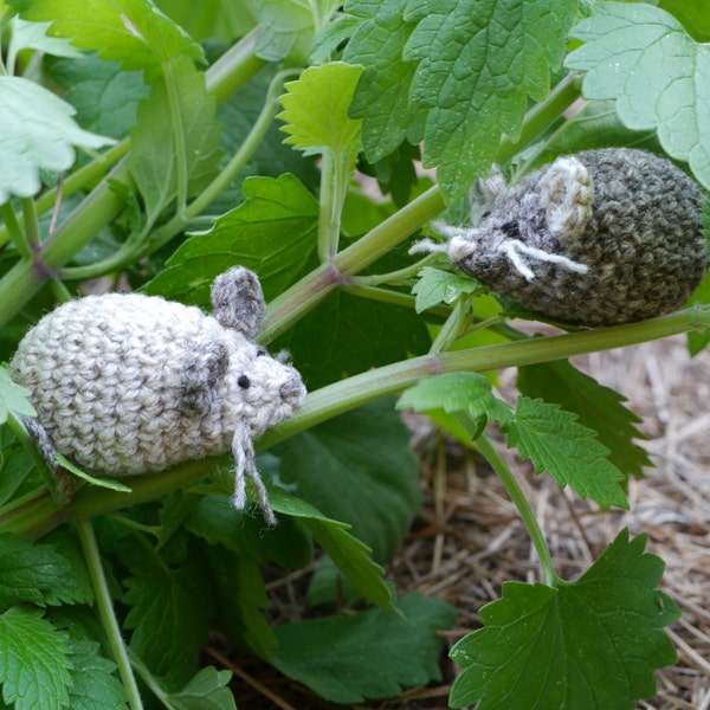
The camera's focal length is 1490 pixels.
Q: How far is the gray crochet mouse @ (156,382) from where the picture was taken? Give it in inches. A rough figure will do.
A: About 14 in
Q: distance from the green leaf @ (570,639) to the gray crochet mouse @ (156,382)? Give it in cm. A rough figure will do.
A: About 12 cm
